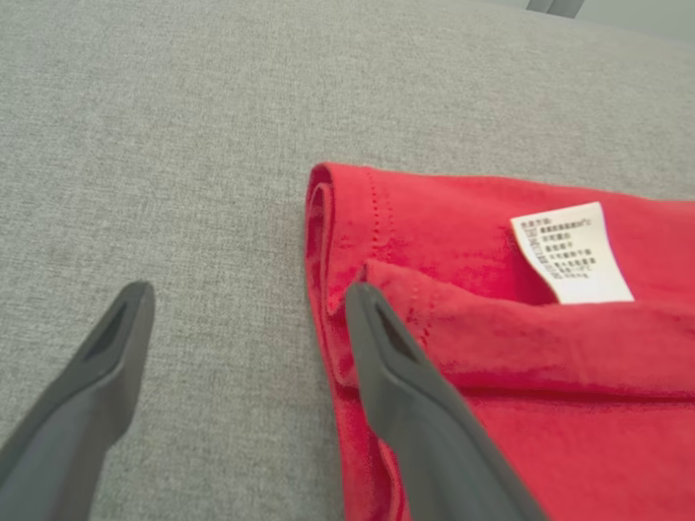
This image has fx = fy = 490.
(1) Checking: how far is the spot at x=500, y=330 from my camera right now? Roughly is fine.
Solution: About 13 cm.
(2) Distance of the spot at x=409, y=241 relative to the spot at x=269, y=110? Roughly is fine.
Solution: About 10 cm.
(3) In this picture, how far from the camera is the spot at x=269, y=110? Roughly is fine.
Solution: About 21 cm.
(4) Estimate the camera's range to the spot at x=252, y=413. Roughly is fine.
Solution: About 13 cm.
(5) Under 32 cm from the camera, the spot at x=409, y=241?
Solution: Yep.
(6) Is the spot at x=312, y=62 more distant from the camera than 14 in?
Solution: Nope.
